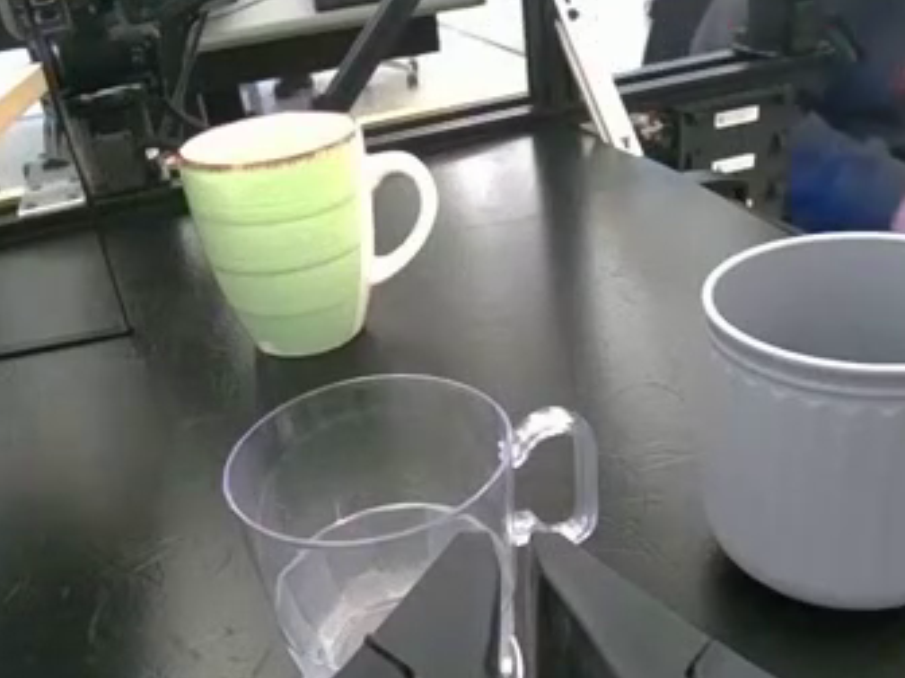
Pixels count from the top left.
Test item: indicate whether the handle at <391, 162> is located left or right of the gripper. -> left
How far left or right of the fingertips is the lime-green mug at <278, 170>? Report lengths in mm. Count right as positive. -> -78
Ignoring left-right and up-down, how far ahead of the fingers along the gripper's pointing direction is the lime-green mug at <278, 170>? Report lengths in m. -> 0.297
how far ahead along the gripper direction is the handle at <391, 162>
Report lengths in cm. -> 35.6
